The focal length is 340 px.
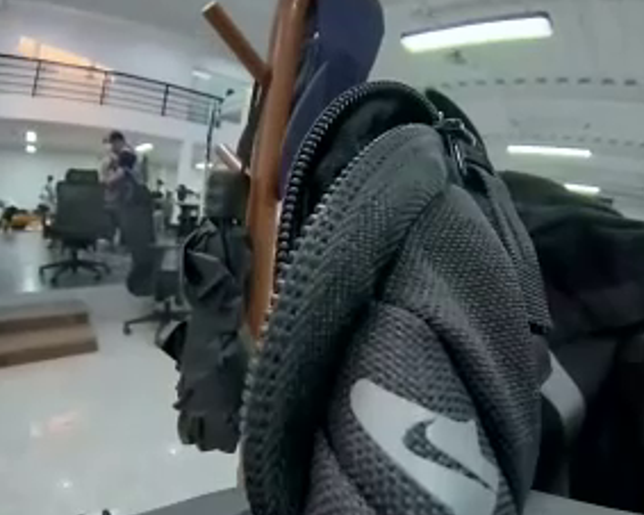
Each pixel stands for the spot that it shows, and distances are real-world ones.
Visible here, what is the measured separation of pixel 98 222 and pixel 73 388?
1.847 m

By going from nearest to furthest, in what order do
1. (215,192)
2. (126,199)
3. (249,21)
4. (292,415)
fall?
(292,415) → (215,192) → (126,199) → (249,21)

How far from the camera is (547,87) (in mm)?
3217

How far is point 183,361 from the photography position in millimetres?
326

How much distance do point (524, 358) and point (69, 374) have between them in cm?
240.5

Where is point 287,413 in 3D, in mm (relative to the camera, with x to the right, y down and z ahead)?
(-7, 29, 61)

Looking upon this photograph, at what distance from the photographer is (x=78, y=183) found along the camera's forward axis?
10.251 ft

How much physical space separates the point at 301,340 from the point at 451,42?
3056mm

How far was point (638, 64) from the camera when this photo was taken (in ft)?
7.134

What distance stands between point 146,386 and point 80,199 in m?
2.223

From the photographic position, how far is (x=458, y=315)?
0.064m

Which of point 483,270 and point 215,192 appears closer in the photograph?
point 483,270

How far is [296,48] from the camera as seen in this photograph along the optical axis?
331 millimetres

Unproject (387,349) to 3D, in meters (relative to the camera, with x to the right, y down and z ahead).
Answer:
(0.012, 0.017, 0.061)

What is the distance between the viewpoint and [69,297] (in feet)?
8.265

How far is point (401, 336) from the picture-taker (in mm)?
62

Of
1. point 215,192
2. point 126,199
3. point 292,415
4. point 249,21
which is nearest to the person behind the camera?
point 292,415

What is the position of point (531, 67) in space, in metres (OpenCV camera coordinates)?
(2.053, -2.017, 2.971)

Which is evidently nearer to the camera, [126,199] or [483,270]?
[483,270]

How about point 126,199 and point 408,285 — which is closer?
point 408,285

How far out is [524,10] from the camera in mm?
2016

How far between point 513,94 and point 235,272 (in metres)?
4.439

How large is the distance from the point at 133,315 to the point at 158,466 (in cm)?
178.9
